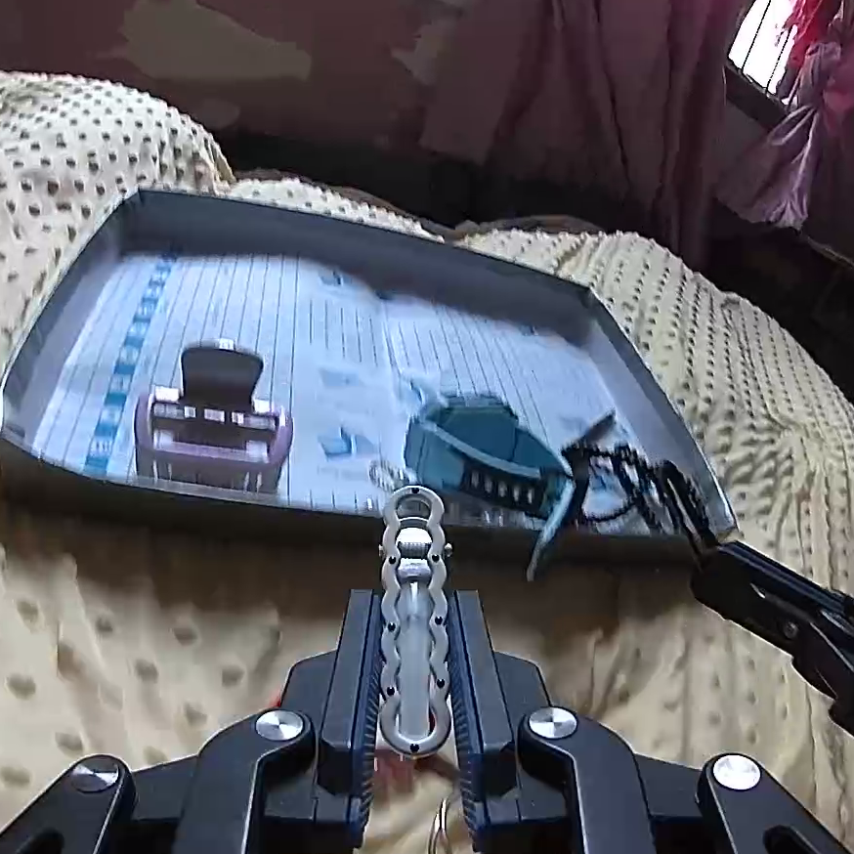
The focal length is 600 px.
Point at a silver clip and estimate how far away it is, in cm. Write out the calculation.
Position in the image: (414, 618)
Endpoints: (382, 621), (447, 621)
Span in the image = 447 - 382 = 65 px
True span: about 1.3 cm
Depth = focal length * true span / span in the image = 600 * 1.3 / 65 = 12.0 cm
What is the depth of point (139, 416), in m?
0.210
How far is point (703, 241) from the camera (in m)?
1.154
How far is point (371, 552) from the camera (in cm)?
23.1
